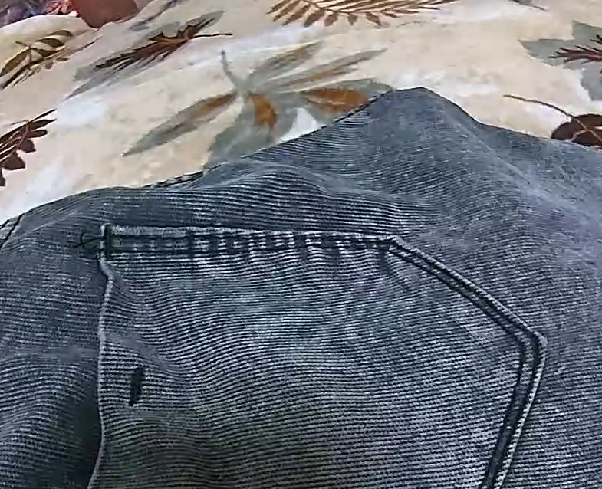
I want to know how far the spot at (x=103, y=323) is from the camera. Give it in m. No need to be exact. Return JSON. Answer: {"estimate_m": 0.12}
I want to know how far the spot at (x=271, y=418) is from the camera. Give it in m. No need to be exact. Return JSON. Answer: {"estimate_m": 0.11}
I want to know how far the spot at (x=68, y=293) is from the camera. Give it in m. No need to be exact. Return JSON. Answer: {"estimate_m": 0.13}
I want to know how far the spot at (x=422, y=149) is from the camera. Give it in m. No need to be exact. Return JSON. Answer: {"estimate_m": 0.17}
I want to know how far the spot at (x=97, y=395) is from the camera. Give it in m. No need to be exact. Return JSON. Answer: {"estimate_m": 0.11}
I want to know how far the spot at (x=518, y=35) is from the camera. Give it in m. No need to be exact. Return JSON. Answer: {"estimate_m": 0.31}
